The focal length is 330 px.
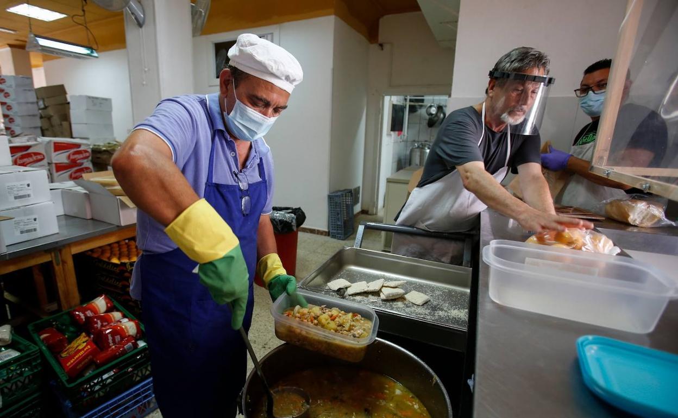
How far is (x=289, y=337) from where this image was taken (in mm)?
901

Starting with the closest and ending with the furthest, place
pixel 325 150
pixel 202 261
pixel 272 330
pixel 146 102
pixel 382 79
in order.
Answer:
pixel 202 261
pixel 272 330
pixel 146 102
pixel 325 150
pixel 382 79

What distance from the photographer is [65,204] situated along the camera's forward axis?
2.26 m

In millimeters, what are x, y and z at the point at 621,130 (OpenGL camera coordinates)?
(1009, 280, -1167)

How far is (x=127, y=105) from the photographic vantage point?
6.56m

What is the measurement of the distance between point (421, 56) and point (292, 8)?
2.07 metres

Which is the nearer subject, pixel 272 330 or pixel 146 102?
pixel 272 330

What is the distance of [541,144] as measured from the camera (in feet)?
7.88

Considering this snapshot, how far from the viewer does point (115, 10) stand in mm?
2861

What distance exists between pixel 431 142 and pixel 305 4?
13.4 feet

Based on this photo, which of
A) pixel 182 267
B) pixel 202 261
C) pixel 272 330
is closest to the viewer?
pixel 202 261

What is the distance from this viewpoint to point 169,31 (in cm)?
311

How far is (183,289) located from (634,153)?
1542 millimetres

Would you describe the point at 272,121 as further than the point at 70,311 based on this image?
No

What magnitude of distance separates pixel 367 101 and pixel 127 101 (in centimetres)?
481

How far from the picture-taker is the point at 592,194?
6.65 feet

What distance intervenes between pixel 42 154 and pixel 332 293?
499cm

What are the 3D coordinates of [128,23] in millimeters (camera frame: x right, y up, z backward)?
(-2005, 1767, -3115)

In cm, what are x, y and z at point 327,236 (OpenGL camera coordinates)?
(-16, -40, -479)

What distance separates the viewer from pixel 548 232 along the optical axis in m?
1.06

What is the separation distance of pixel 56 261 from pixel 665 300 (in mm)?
2491

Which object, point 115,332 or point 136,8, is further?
point 136,8

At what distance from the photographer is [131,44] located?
3180 millimetres
